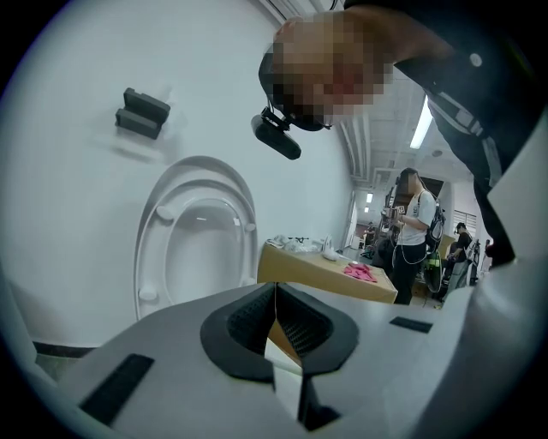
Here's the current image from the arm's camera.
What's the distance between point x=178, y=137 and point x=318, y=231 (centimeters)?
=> About 183.1 cm.
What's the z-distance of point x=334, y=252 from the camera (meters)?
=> About 1.035 m.
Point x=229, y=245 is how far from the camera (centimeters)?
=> About 42.7 cm.
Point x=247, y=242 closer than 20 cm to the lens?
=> No.
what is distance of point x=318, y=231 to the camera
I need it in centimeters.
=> About 182.0 cm.
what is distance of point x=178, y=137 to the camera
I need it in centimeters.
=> About 40.0 cm.
